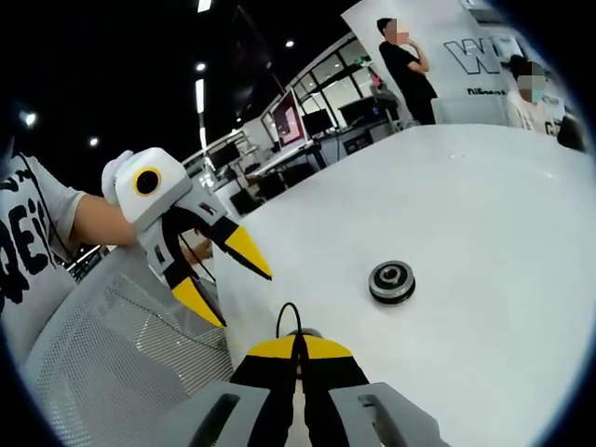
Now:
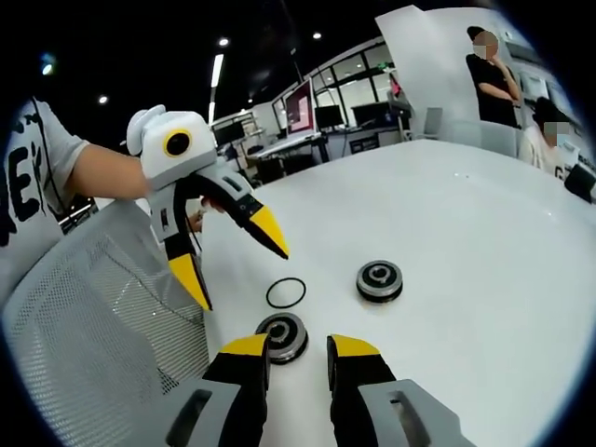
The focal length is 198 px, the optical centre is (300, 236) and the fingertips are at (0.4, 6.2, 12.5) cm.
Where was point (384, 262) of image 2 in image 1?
[393, 262]
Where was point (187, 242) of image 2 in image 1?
[188, 270]
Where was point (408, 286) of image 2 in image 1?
[420, 281]
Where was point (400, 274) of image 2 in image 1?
[411, 271]
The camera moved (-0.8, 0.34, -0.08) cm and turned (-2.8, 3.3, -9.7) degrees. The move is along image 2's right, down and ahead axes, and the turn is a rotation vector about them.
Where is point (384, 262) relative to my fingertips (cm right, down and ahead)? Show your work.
Same point in image 1: (393, 262)
Lens distortion: too large to triangulate
Depth by eye ~ 17.1 cm
Right of the camera ~ 7.8 cm
Down from the camera ~ 2.4 cm
Offset = (right, down, depth) - fingertips = (7.8, 2.4, 17.1) - (0.4, 6.2, 12.5) = (7.4, -3.8, 4.6) cm
Between the fingers? no
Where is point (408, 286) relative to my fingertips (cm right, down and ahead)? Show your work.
Same point in image 1: (420, 281)
Lens distortion: too large to triangulate
Depth by eye ~ 15.7 cm
Right of the camera ~ 9.9 cm
Down from the camera ~ 4.5 cm
Offset = (right, down, depth) - fingertips = (9.9, 4.5, 15.7) - (0.4, 6.2, 12.5) = (9.5, -1.7, 3.2) cm
Between the fingers? no
